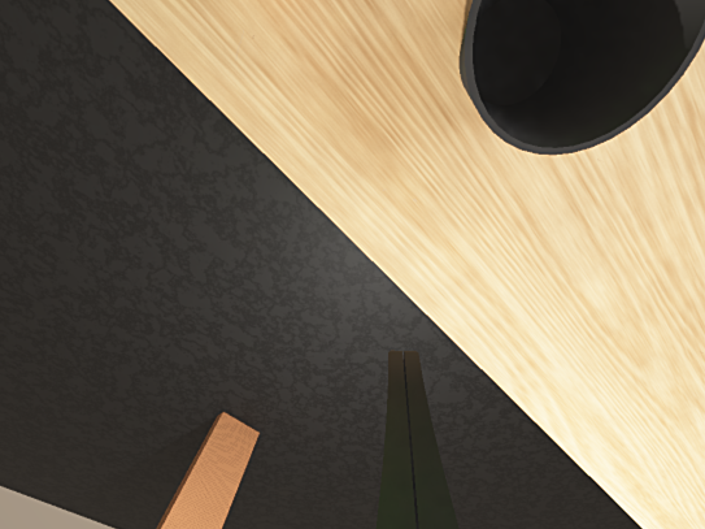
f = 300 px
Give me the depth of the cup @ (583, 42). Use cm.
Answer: 14.9 cm
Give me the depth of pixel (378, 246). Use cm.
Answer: 25.1 cm
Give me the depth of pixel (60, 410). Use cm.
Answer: 210.1 cm
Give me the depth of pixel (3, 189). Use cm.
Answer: 129.5 cm
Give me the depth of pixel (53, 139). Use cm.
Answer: 116.1 cm
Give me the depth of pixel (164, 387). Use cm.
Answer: 185.5 cm
